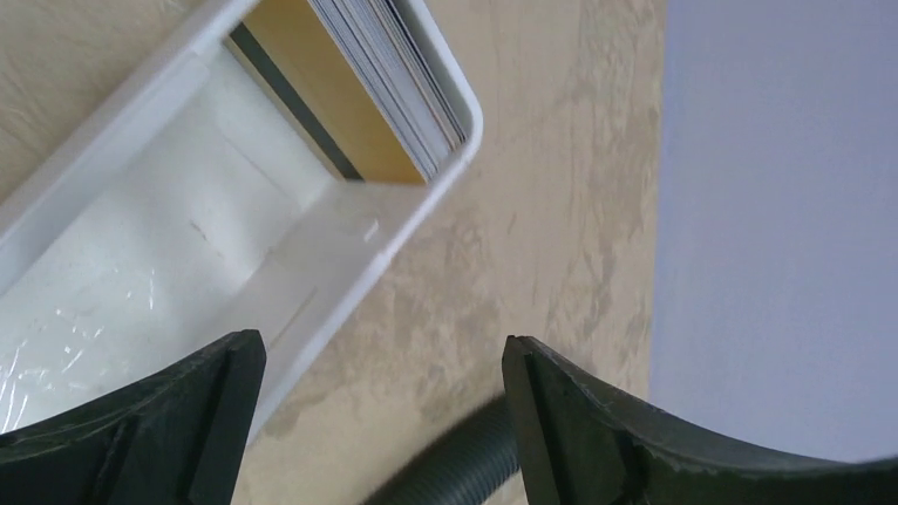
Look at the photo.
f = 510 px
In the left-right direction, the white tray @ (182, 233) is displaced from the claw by 8.0 centimeters left.
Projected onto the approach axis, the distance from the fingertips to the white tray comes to 5.7 centimeters.
